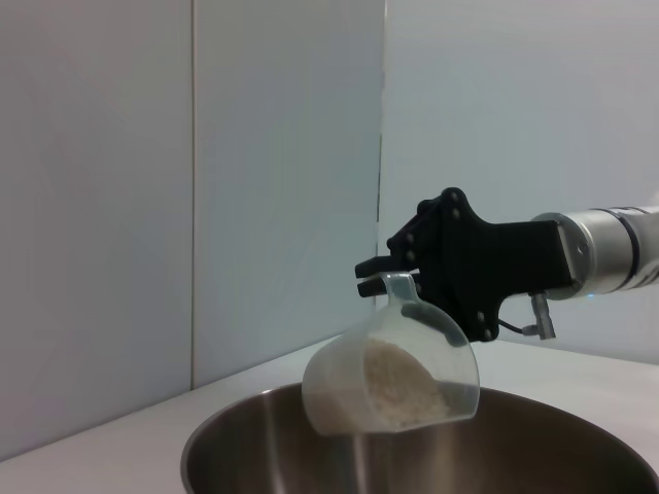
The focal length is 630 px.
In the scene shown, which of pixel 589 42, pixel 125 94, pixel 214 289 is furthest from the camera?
pixel 589 42

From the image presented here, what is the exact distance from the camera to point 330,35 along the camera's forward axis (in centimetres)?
78.7

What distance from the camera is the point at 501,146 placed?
835mm

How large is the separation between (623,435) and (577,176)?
0.357m

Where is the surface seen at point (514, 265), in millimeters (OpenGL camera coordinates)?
(120, -10, -395)

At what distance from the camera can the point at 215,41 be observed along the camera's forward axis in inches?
24.42

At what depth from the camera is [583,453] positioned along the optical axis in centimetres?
33.3

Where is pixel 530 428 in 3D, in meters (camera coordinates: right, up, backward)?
(0.120, -0.103, -0.363)

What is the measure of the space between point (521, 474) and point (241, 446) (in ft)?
0.523

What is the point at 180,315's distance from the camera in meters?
0.612

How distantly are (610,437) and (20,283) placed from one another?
408 millimetres

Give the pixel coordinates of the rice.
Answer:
[396, 386]

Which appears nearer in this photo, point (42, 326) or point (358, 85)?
point (42, 326)

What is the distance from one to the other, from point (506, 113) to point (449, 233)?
49.2 centimetres

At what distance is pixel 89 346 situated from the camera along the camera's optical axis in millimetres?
528

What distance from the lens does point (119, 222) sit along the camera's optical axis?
54.3 centimetres

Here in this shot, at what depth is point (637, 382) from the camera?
69.4 cm

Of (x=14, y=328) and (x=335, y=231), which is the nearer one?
(x=14, y=328)
